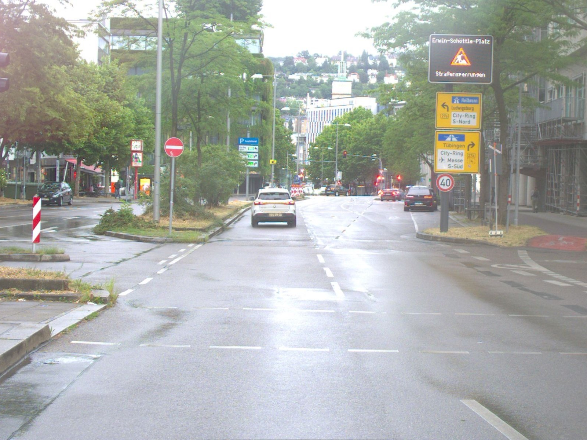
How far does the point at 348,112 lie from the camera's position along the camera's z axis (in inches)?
1648

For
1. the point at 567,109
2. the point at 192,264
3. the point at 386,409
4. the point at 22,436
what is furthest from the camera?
the point at 567,109

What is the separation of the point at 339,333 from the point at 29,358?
4.08 metres

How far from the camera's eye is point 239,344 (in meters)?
13.0

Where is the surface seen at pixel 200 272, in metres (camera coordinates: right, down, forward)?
(-1.78, 1.01, 24.17)

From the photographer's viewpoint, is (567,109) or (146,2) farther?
(567,109)

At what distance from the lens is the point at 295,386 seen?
34.1 ft

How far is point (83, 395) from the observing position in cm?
979

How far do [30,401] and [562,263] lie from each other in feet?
73.3

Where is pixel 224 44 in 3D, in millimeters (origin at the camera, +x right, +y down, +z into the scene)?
(-2632, -6655, 47820)

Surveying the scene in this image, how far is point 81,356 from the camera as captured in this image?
11639 millimetres

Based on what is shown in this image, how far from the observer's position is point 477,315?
54.2 ft

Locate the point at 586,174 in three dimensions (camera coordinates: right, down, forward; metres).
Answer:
(17.19, -2.67, 73.66)

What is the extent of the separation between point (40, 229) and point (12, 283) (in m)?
10.5

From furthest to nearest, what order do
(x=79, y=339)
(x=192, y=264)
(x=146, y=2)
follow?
(x=146, y=2) > (x=192, y=264) > (x=79, y=339)

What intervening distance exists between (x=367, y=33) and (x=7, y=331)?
119 feet

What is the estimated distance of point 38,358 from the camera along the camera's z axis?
1134 cm

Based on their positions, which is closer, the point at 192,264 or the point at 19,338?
the point at 19,338

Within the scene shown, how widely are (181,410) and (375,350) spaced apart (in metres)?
4.07

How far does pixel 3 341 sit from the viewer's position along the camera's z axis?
11.5 meters

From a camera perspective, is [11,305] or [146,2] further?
[146,2]

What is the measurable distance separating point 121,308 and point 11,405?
743 centimetres

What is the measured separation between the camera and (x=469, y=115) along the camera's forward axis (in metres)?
41.6
